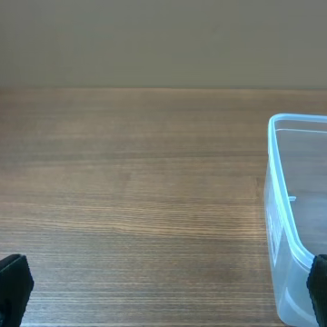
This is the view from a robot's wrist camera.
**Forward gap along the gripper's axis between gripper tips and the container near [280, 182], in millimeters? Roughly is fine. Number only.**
123

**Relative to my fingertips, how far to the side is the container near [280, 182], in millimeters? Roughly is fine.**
right by 82

